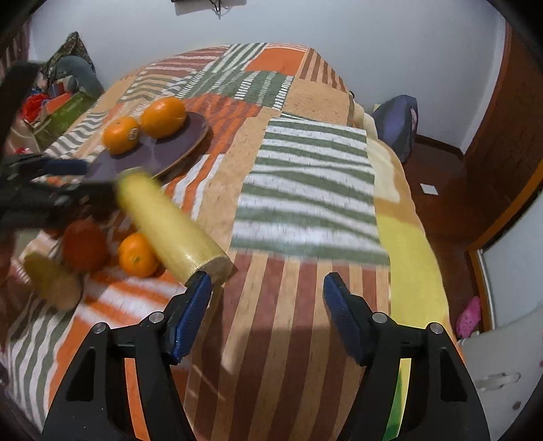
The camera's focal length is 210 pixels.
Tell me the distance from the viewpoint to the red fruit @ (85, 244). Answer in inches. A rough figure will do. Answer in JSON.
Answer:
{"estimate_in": 5}
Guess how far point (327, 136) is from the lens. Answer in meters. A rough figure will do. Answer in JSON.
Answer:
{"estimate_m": 0.23}
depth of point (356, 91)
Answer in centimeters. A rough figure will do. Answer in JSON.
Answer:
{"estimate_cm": 106}
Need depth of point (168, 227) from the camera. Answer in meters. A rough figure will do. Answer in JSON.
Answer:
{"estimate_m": 0.12}
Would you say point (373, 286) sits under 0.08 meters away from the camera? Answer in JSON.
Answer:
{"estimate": false}
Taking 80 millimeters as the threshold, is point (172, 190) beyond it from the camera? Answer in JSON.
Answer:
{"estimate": true}
